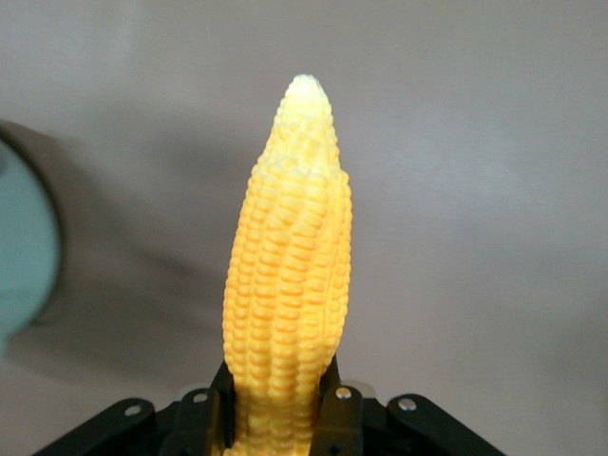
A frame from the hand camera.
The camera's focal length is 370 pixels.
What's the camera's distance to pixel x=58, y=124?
365 millimetres
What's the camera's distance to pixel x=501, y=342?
376 millimetres
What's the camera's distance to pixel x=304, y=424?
114 millimetres
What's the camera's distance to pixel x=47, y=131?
367 millimetres
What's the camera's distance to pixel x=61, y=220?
385 millimetres
